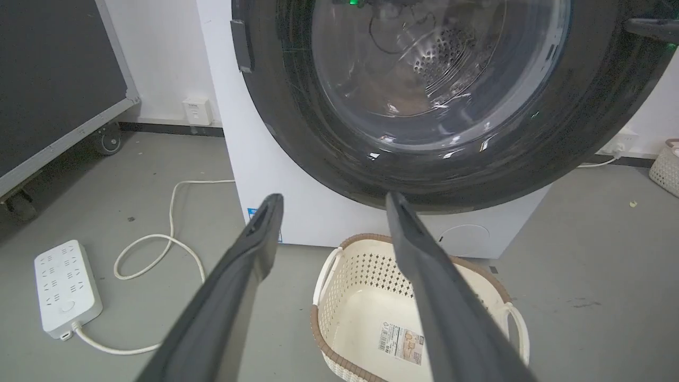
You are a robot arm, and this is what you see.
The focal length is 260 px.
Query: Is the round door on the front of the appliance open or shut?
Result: The round door is shut.
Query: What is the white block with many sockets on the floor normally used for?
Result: Plugging in several electrical devices
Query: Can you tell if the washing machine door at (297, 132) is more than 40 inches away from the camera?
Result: nope
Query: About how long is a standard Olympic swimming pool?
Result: 50 metres
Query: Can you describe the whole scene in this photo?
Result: A gripper with two dark fingers points at the front of a white appliance with a big round door. A light-coloured basket with a brown rim sits on the grey floor below it. To the left are a white power strip with a cable and a dark panel on wheels.
